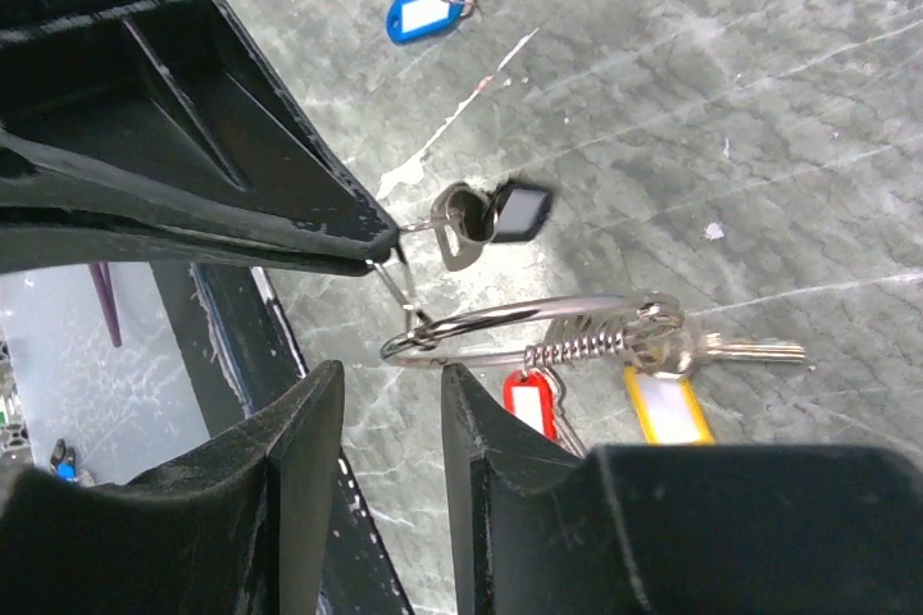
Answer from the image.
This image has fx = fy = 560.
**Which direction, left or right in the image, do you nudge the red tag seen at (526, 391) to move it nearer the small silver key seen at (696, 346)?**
Right.

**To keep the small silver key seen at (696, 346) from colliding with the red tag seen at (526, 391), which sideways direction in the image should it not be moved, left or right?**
Left.

